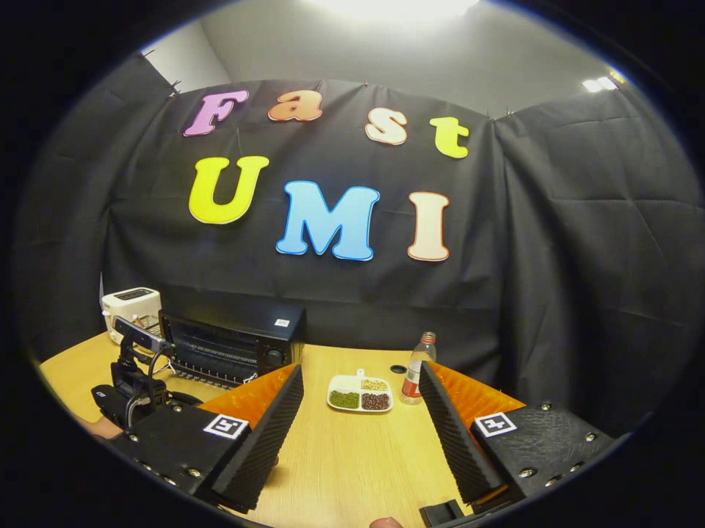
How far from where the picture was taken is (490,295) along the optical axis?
2.676 ft

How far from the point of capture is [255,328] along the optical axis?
43.8cm

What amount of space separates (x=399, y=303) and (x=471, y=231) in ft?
1.41

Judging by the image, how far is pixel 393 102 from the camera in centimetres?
84.2

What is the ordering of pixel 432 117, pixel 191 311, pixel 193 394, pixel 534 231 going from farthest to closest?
1. pixel 432 117
2. pixel 534 231
3. pixel 191 311
4. pixel 193 394

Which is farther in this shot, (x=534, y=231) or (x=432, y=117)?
(x=432, y=117)

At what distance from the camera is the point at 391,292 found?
0.80 meters

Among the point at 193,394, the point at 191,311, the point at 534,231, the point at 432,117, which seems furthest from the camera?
the point at 432,117

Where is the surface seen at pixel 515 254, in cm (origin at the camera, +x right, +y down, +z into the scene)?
(62.1, -4.7, 74.9)

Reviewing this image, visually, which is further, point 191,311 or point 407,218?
point 407,218

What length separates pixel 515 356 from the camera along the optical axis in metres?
0.64

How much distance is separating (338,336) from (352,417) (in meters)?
0.39

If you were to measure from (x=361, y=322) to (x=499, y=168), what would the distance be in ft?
3.21

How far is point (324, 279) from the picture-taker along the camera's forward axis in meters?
0.79

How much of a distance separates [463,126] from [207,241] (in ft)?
4.16

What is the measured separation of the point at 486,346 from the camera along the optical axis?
30.57 inches

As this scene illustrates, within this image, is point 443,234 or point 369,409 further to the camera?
point 443,234

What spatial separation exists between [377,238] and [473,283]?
0.42 m

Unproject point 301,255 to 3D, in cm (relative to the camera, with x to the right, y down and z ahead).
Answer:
(-17.2, -3.2, 78.2)

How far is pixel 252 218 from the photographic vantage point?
0.77 m

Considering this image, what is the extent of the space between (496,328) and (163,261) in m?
1.38

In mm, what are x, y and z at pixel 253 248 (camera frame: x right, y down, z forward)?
(-342, -63, 768)

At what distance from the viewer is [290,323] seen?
50.3 centimetres
